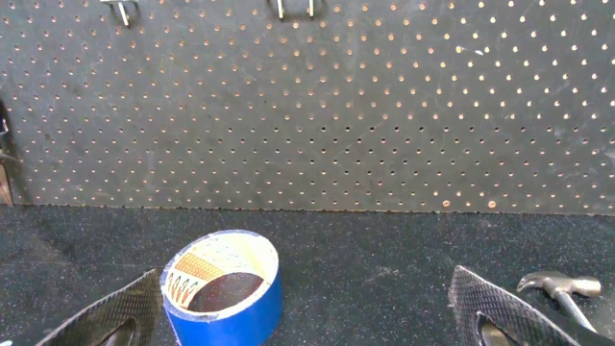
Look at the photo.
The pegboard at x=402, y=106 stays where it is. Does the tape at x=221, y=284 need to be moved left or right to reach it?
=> Right
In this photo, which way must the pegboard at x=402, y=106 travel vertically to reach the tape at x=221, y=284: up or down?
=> Down
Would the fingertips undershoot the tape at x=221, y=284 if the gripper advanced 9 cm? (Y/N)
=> Y
